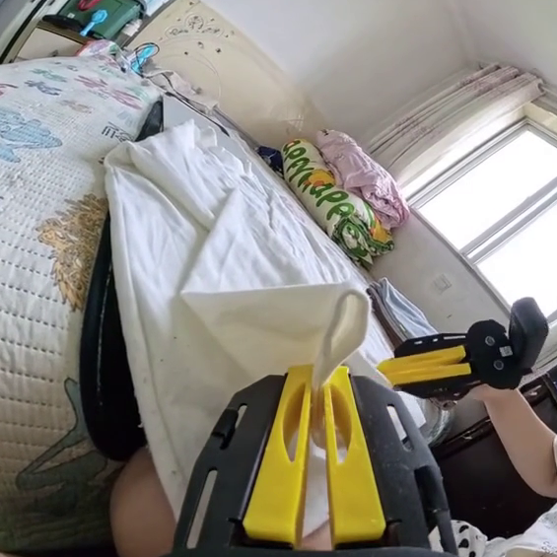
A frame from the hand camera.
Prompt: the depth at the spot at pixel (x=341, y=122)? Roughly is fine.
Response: 8 ft

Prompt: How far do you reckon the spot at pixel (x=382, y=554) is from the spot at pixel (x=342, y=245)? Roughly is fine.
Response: 6 ft

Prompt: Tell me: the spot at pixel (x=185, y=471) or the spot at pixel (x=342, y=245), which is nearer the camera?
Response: the spot at pixel (x=185, y=471)

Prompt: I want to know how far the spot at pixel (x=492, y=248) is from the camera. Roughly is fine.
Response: 6 ft

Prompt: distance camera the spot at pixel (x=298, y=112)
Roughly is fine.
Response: 8 ft

